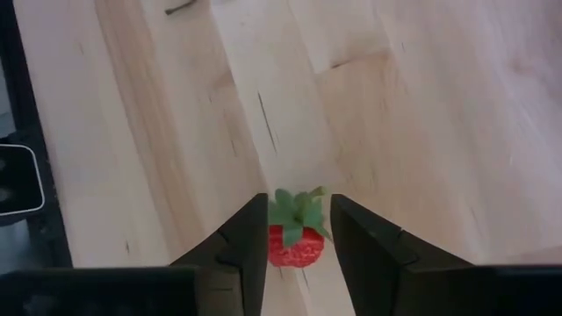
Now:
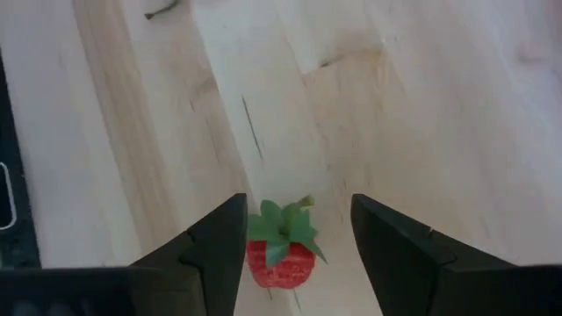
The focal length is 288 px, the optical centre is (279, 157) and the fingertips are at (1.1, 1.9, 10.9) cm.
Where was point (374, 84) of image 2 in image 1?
[381, 86]
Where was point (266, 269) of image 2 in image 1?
[282, 249]
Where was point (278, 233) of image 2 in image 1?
[293, 219]
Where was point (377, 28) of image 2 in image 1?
[386, 33]
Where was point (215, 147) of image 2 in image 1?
[231, 138]
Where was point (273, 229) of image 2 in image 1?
[288, 215]
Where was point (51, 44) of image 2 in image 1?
[72, 37]
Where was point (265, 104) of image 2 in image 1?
[279, 100]
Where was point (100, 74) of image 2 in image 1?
[121, 66]
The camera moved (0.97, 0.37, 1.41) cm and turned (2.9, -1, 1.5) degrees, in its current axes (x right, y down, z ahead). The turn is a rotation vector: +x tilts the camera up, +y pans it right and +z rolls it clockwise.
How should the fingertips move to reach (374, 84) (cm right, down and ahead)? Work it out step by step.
Same point in image 1: (381, 86)
Lens distortion: small
With the camera's turn undone = (381, 86) rotated by (-2.9, 1, -1.5) degrees = (384, 98)
Disparity in y = 98 - 84 = 14 px
Pixels from centre = 98 - 157 = -59 px
Depth = (focal length * move down - pixels from centre * move ahead) / disparity = (288 * 0.37 - (-59) * 1.41) / 14 = (106.56 - (-83.19)) / 14 = 189.75 / 14 = 13.6 cm
Right of the camera = (x - centre x) * depth / focal length = (374 - 279) * 13.6 / 288 = 4.5 cm
Down from the camera = (y - centre y) * depth / focal length = (84 - 157) * 13.6 / 288 = -3.4 cm
From the fingertips = (right, down, depth) - fingertips = (4.5, -3.4, 13.6) - (1.1, 1.9, 10.9) = (3.4, -5.3, 2.7) cm
Would closing now pinch that exact spot? no
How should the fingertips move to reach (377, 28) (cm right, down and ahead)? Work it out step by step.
Same point in image 1: (386, 33)
Lens distortion: small
With the camera's turn undone = (386, 33) rotated by (-2.9, 1, -1.5) degrees = (386, 46)
Disparity in y = 46 - 28 = 18 px
Pixels from centre = 46 - 157 = -111 px
Depth = (focal length * move down - pixels from centre * move ahead) / disparity = (288 * 0.37 - (-111) * 1.41) / 18 = (106.56 - (-156.51)) / 18 = 263.07 / 18 = 14.6 cm
Right of the camera ~ 5.1 cm
Down from the camera ~ -6.7 cm
From the fingertips = (right, down, depth) - fingertips = (5.1, -6.7, 14.6) - (1.1, 1.9, 10.9) = (4.0, -8.6, 3.7) cm
Would closing now pinch that exact spot? no
